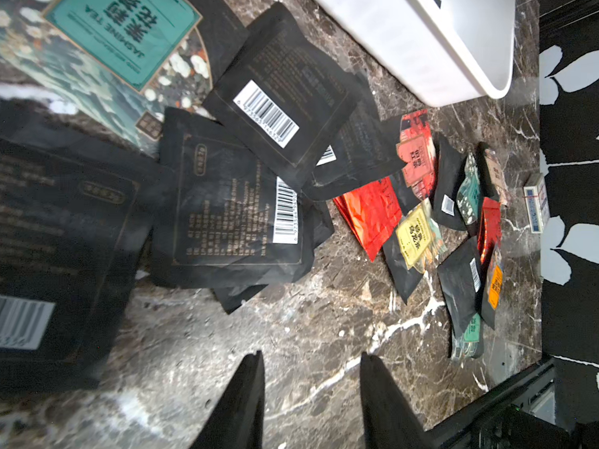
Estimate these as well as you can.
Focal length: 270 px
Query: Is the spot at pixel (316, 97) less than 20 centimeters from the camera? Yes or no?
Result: yes
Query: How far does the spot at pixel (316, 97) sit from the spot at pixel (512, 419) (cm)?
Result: about 44.2 centimeters
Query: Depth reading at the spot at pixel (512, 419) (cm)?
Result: about 33.4 centimeters
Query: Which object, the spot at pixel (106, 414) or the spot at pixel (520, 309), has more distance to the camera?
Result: the spot at pixel (520, 309)
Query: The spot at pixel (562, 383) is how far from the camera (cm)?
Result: about 52.5 centimeters
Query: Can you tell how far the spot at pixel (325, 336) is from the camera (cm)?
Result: about 18.6 centimeters
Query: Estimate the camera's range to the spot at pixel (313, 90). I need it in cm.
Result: about 16.3 centimeters
